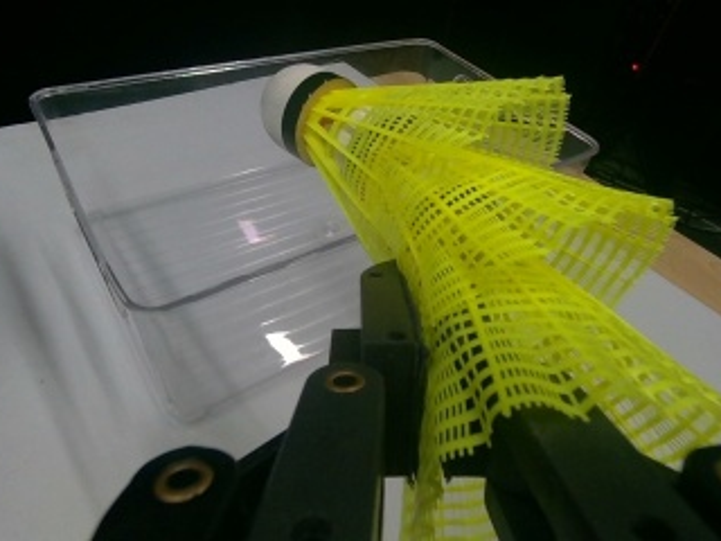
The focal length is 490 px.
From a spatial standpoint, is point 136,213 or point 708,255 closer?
point 136,213

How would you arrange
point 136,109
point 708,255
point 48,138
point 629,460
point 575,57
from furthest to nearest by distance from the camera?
point 575,57 > point 708,255 > point 136,109 > point 48,138 > point 629,460

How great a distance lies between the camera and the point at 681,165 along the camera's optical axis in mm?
1377

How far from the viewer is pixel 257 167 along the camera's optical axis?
13.69 inches

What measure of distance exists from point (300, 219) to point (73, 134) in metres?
0.132

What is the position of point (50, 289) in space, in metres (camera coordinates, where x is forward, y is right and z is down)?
(0.251, -0.158, 0.010)

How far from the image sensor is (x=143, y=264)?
272 millimetres

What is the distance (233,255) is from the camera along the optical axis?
0.285 meters

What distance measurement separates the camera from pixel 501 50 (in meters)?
1.415

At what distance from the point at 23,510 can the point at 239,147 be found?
23.6cm

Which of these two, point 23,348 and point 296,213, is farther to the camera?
point 296,213

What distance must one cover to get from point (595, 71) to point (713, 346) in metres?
1.404

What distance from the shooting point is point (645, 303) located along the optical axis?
0.986 ft

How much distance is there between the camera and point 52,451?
0.646 feet

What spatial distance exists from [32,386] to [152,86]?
0.159 meters

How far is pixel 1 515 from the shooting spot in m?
0.179

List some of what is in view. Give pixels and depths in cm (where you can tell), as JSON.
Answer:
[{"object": "bin", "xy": [174, 226], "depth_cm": 29.6}, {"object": "shuttlecock", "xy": [481, 240]}]

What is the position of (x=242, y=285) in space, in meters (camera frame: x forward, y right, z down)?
(0.169, -0.040, 0.005)
